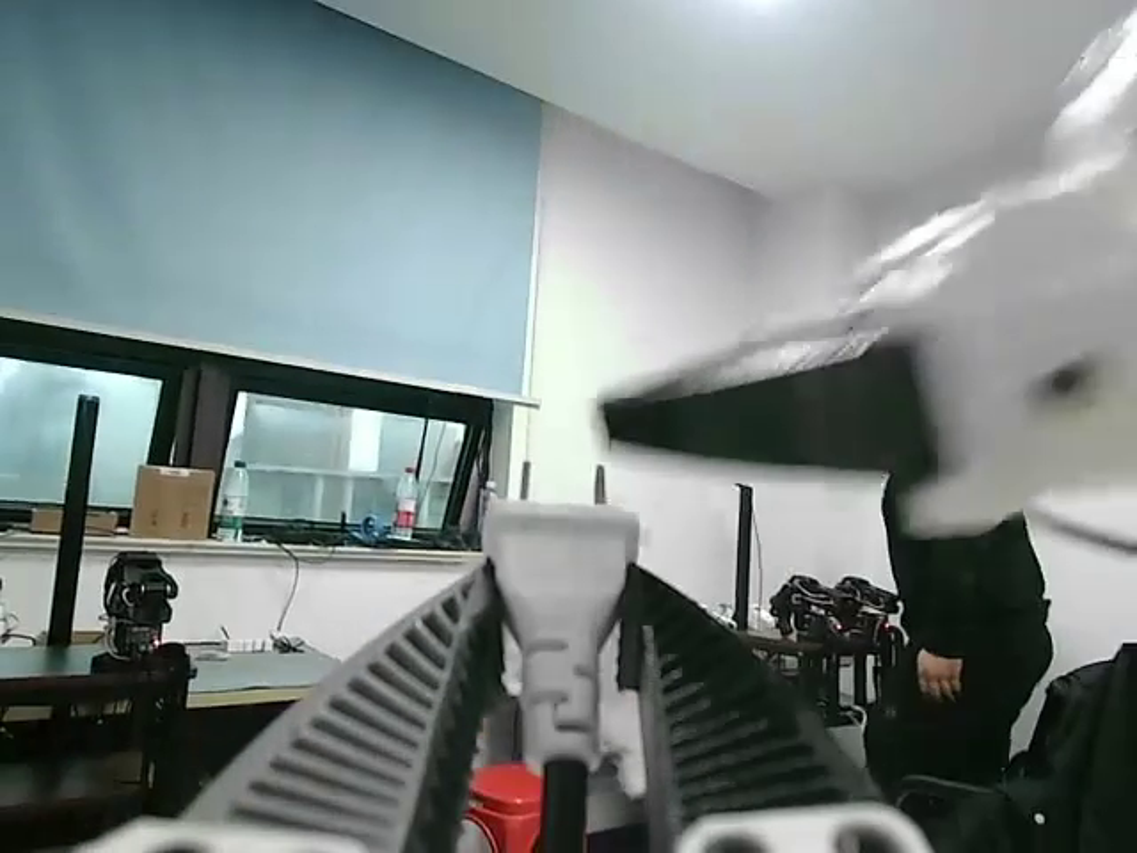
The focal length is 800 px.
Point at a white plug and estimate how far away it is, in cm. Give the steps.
Position in the image: (562, 558)
Edge pixels: (546, 762), (563, 505)
Apparent size = sqrt((563 - 546)**2 + (762 - 505)**2) = 258 px
Actual size ~ 3.7 cm
Distance = focal length * actual size / apparent size = 800 * 3.7 / 258 = 11.5 cm
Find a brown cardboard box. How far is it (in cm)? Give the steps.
Position in the image: (171, 496)
Edge pixels: (169, 538), (175, 468)
Apparent size = sqrt((175 - 169)**2 + (538 - 468)**2) = 70 px
Actual size ~ 14.6 cm
Distance = focal length * actual size / apparent size = 800 * 14.6 / 70 = 166.9 cm
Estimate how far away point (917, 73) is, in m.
2.01
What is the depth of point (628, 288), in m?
2.41
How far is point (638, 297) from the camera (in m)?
2.43
